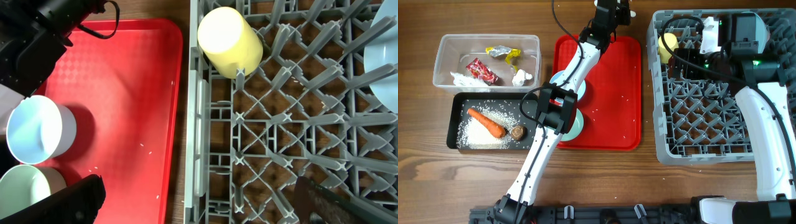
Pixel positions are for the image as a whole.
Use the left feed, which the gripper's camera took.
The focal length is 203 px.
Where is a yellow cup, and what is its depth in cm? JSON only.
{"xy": [227, 40], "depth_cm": 23.4}
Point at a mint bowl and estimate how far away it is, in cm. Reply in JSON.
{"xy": [22, 186], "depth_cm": 36.2}
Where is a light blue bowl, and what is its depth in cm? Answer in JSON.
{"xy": [34, 130], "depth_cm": 37.7}
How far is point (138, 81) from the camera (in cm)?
36.8
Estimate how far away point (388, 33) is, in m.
0.25
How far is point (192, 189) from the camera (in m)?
0.23
